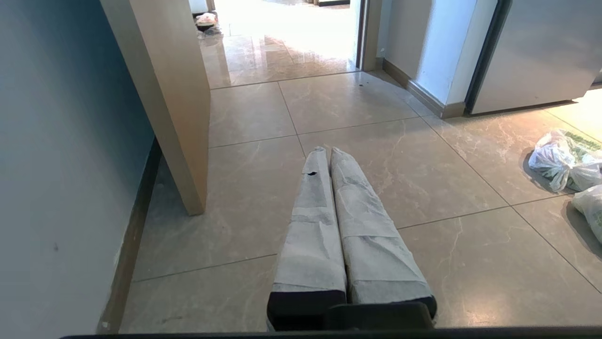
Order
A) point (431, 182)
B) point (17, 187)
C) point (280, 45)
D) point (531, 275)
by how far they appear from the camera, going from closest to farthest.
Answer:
1. point (17, 187)
2. point (531, 275)
3. point (431, 182)
4. point (280, 45)

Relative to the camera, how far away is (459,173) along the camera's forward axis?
1.16m

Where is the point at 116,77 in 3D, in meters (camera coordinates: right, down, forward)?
(-0.607, -0.324, 1.013)

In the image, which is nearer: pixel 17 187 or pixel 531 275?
pixel 17 187

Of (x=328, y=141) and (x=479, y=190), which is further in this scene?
(x=328, y=141)

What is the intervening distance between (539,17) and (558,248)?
90.9 cm

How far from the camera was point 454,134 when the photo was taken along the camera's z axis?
4.439 feet

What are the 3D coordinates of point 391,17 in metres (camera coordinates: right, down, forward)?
(0.521, -0.903, 1.736)

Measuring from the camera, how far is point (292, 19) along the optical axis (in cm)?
295.9

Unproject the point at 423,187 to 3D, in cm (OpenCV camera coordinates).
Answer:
(44.5, 4.3, 110.5)

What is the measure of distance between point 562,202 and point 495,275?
1.452 ft

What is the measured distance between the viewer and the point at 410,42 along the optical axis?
160.3 cm

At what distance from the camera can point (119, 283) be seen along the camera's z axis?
79.8 centimetres

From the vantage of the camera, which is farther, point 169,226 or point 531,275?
point 169,226

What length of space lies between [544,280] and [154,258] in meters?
1.09

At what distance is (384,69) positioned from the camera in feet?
6.30

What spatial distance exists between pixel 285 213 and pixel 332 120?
0.63 meters

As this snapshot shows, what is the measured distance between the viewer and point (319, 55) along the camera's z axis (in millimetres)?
2175

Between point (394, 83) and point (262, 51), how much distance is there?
41.33 inches

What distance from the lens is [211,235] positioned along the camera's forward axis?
0.97m

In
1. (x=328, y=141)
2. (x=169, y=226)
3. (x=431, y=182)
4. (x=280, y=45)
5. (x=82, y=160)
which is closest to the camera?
(x=82, y=160)

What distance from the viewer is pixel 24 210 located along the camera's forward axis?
1.750 feet

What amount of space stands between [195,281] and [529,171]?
1.23 meters
